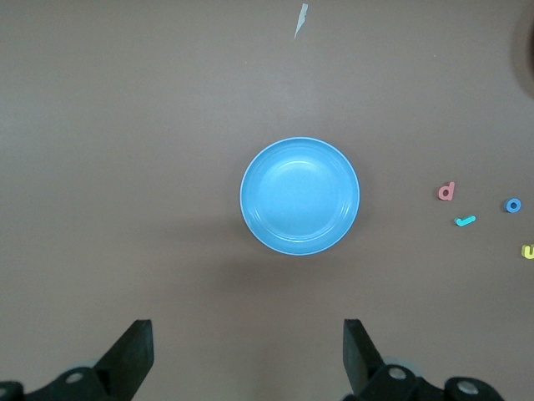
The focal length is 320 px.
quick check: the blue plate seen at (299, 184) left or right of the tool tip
right
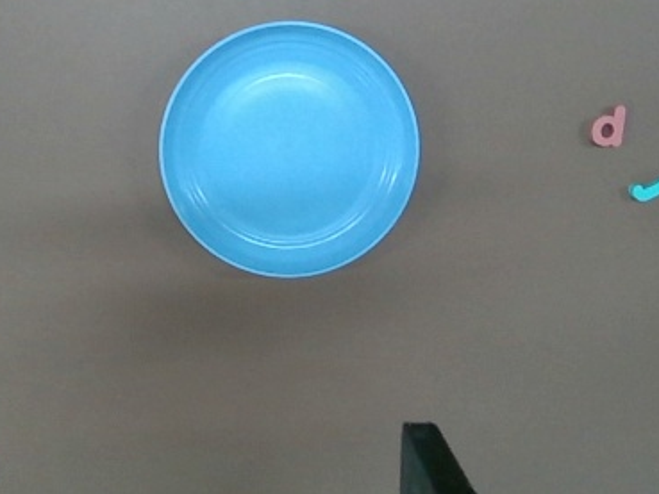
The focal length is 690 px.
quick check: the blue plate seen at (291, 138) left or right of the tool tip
right
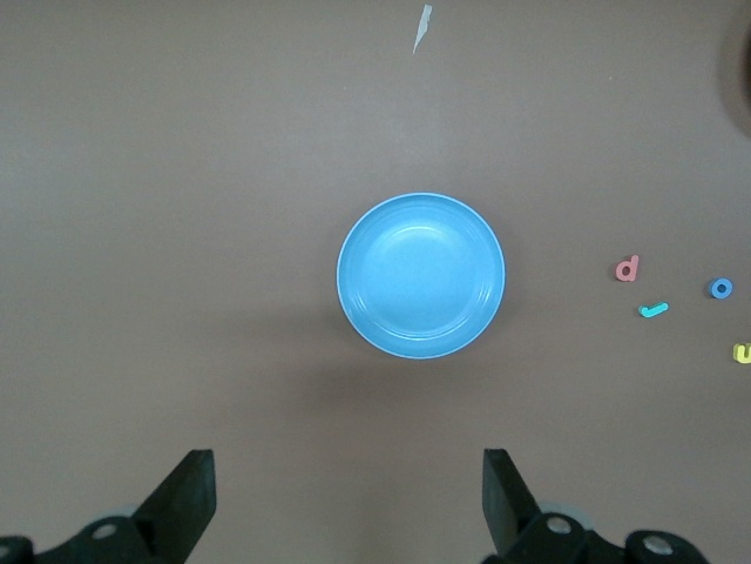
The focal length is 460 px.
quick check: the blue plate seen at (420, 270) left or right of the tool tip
right
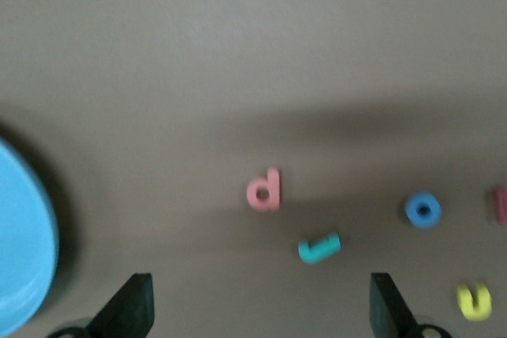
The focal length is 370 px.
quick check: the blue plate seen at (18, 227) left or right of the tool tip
left
